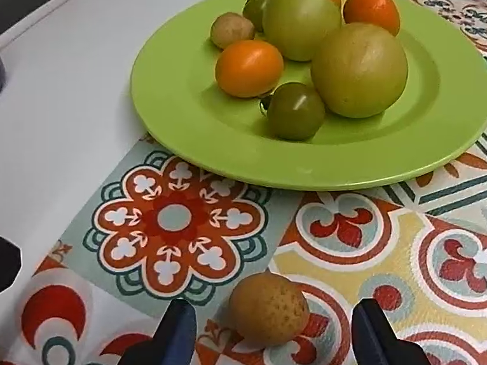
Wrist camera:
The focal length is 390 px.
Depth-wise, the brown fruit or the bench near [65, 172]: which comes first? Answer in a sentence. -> It looks like the brown fruit is nearer.
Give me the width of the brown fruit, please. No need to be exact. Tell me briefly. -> 1 inch
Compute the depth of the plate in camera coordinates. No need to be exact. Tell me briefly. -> About 8 inches from the camera.
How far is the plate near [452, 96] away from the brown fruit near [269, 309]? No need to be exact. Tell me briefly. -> About 6 inches apart.
